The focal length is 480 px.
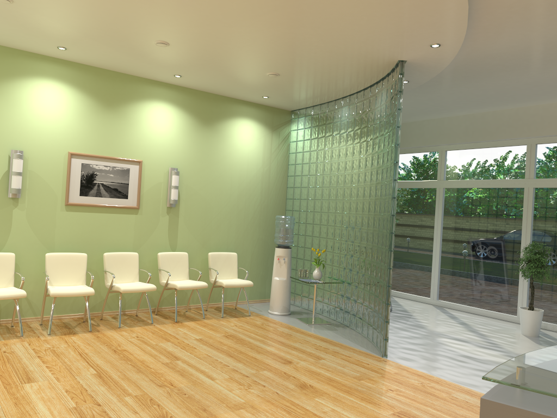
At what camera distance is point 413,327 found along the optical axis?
23.1ft

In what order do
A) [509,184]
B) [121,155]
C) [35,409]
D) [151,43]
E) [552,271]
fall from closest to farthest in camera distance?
[35,409], [151,43], [121,155], [552,271], [509,184]

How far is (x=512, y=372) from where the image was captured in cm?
140

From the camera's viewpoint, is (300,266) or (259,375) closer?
(259,375)

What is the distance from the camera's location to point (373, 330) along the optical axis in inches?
234

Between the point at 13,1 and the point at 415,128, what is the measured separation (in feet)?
23.5

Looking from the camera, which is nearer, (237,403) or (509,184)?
(237,403)

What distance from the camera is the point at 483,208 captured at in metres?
8.39

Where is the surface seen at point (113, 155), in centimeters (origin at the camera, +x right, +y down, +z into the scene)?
(-227, -73, 663)

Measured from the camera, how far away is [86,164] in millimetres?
6417

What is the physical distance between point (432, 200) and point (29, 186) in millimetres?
6846

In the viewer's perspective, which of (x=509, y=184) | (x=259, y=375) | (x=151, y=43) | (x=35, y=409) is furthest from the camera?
(x=509, y=184)

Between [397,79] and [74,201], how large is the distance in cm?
435

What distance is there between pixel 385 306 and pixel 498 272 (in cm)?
367

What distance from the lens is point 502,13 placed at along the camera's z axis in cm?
442

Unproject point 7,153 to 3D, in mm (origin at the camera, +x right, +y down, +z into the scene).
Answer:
(-3289, -676, 5851)

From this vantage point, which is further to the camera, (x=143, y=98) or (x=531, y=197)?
(x=531, y=197)

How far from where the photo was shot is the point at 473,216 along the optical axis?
8539 millimetres

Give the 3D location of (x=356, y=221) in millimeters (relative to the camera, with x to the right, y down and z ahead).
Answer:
(1086, 179, 6759)

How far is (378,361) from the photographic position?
5278 mm

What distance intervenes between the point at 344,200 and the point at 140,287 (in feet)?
10.2

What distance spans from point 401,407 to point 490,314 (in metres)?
4.90

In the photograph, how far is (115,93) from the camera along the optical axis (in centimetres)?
662
